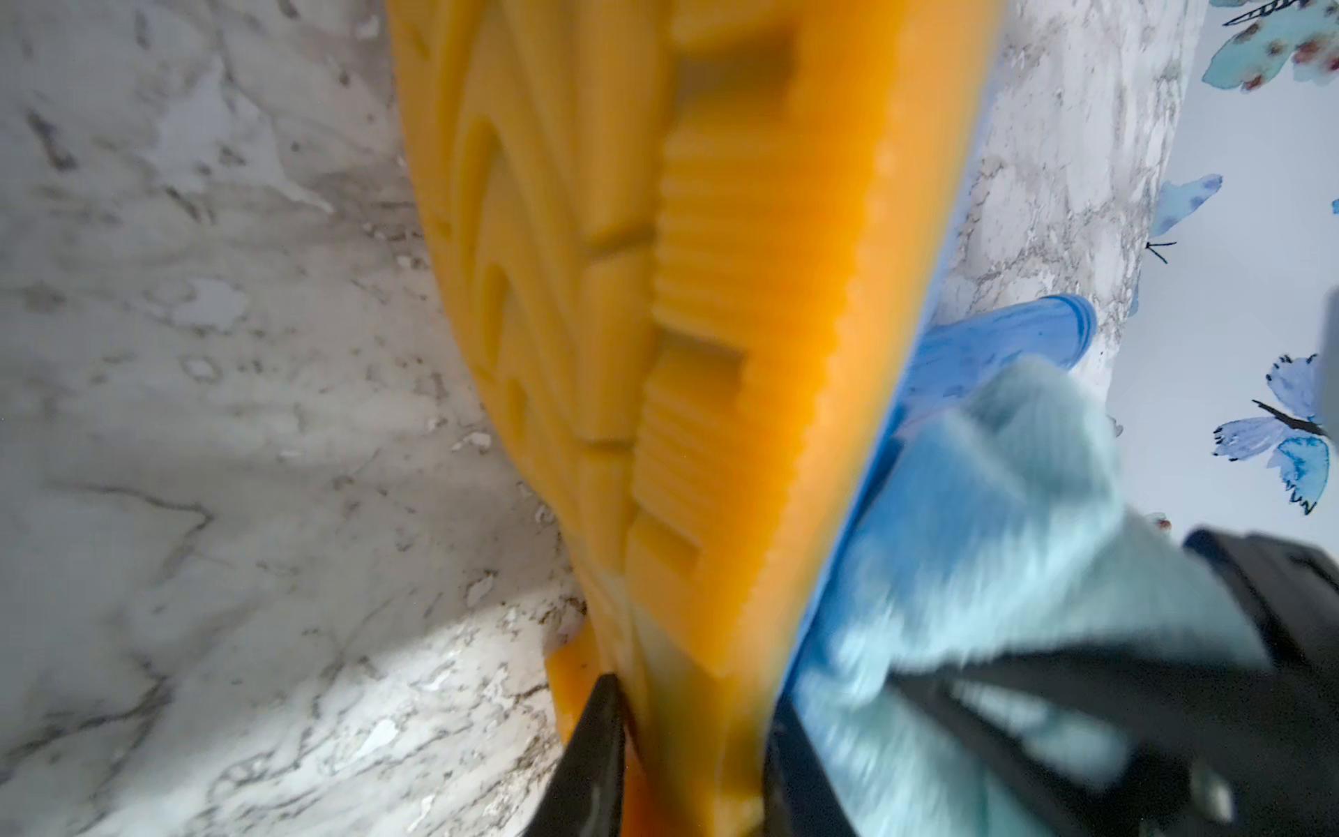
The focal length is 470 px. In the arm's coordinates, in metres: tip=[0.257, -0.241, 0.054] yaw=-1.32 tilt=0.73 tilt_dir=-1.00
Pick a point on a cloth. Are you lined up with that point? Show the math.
Cloth: at (1001, 556)
Where the gripper would land, going straight down: (575, 597)
Offset right in the image ≈ 0.055 m
Offset up in the image ≈ 0.025 m
Image right, in the arm's axes = (cos(yaw), sin(yaw)) = (cos(-1.32), sin(-1.32)) = (0.248, -0.969)
Image up, in the arm's axes = (-sin(yaw), cos(yaw)) = (0.969, 0.248)
Move = offset right × image right + offset up × image up = 0.055 × (0.248, -0.969) + 0.025 × (0.969, 0.248) = (0.038, -0.047) m
Goal = tip + move = (0.257, -0.241) + (0.038, -0.047) = (0.295, -0.288) m
Distance to move = √(0.038² + (-0.047)²) = 0.060 m
Lined up (within 0.02 m)? 0.060 ≥ 0.02, so no
